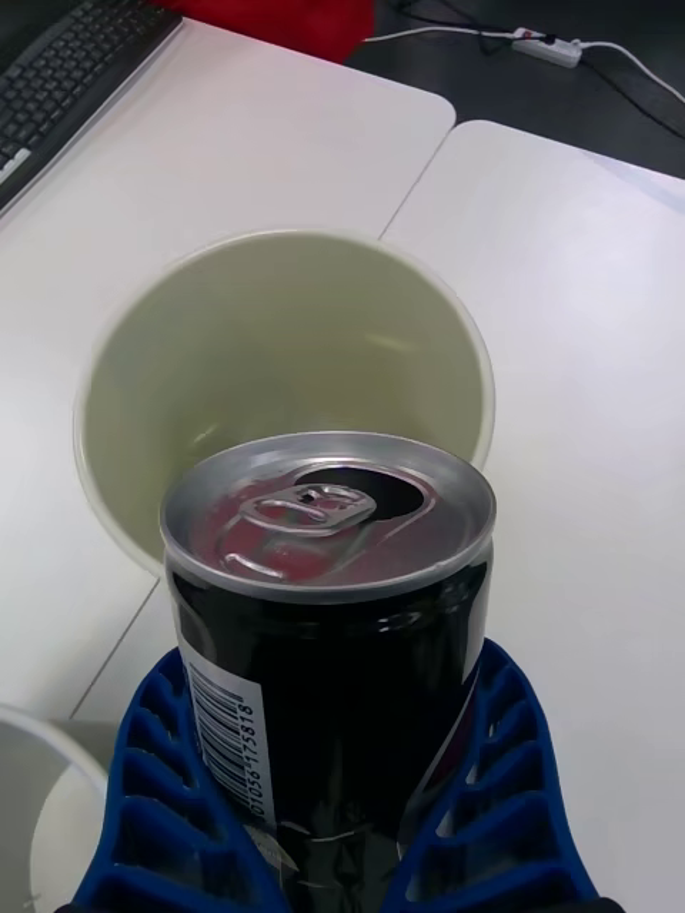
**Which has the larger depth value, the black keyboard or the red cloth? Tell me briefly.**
The red cloth, it's more distant.

